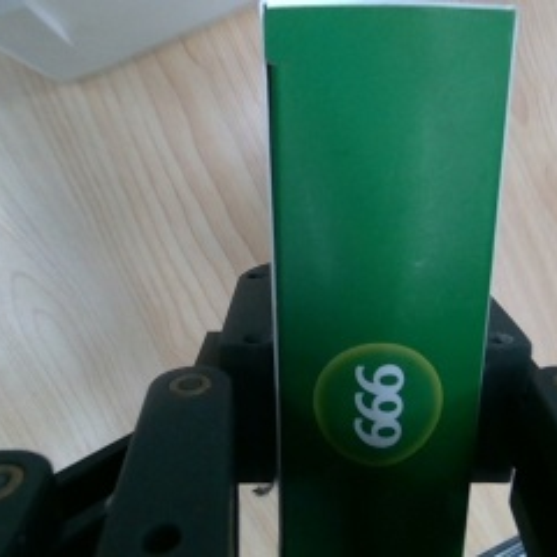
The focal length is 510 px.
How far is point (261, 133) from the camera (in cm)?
26.2
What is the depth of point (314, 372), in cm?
7.0
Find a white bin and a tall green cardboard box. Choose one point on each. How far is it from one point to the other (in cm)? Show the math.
White bin: pixel (68, 38), depth: about 19.2 cm
Tall green cardboard box: pixel (391, 75), depth: about 6.0 cm
Gap in the image plane: about 12.3 cm
Depth gap = 19.2 - 6.0 = 13.2 cm
Total distance = sqrt(gap in the image plane^2 + depth gap^2) = sqrt(12.3^2 + 13.2^2) = 18.0 cm
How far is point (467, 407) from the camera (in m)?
0.07
